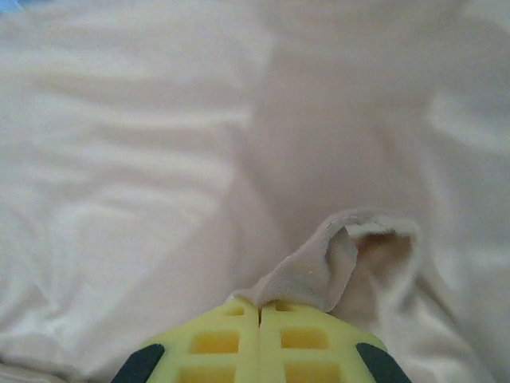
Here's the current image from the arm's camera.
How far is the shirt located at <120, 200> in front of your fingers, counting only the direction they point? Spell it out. Four inches.
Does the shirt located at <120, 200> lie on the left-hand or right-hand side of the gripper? Left.
